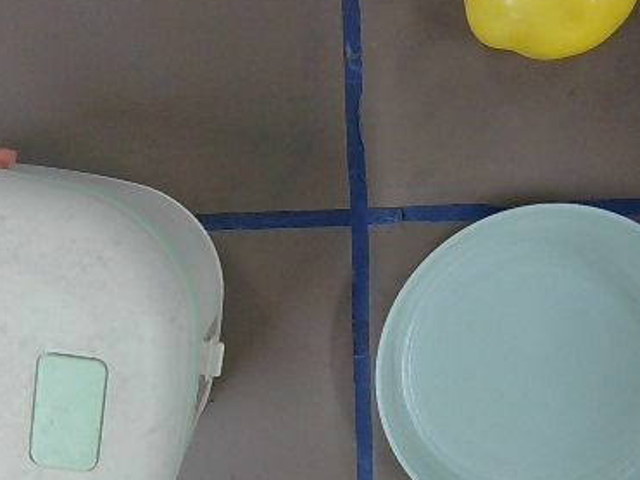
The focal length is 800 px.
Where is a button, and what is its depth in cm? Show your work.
Position in the image: (69, 397)
Opposite edges: (63, 467), (73, 356)
Span in the image = √((73 − 63)² + (467 − 356)²) = 111 px
Real span ≈ 4.5 cm
Distance = focal length × real span / span in the image = 800 × 4.5 / 111 = 32.4 cm
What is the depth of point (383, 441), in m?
0.499
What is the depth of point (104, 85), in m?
0.458
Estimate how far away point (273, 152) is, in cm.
46.5
